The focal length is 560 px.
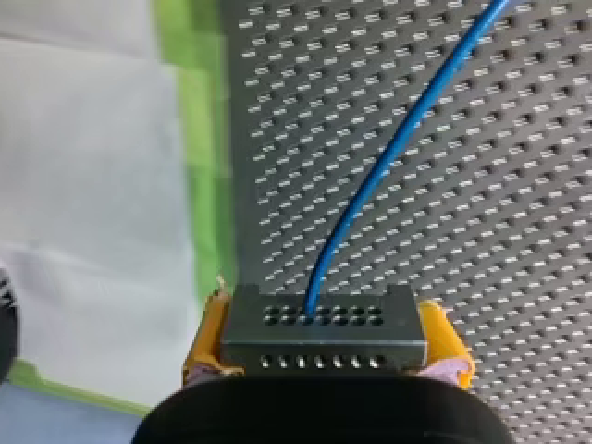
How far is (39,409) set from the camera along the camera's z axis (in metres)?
0.774

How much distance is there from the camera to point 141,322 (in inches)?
23.91

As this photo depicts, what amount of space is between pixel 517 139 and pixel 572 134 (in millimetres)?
34

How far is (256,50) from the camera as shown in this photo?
0.401 m

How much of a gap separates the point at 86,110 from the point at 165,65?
0.097m

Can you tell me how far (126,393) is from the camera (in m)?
0.686

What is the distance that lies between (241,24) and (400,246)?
0.207 metres

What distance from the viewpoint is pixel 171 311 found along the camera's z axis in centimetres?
57.9

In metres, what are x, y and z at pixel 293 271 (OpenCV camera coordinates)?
(-0.002, 0.044, 0.496)

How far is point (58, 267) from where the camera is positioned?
0.626 m

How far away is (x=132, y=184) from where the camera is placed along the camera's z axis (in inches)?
20.02

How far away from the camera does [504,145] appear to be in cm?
38.0

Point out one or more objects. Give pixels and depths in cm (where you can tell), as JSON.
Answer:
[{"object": "perforated table", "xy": [567, 230], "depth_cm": 40.1}, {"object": "white sheet", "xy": [49, 185], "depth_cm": 55.4}, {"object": "connector", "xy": [322, 335]}, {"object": "blue cable", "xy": [383, 158]}]

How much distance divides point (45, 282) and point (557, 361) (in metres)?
0.544

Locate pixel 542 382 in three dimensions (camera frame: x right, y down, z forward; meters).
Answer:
(0.215, 0.139, 0.475)

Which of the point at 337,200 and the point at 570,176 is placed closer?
the point at 570,176

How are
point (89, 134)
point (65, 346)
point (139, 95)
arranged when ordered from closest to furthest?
point (139, 95) → point (89, 134) → point (65, 346)

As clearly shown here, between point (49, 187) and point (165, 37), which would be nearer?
point (165, 37)
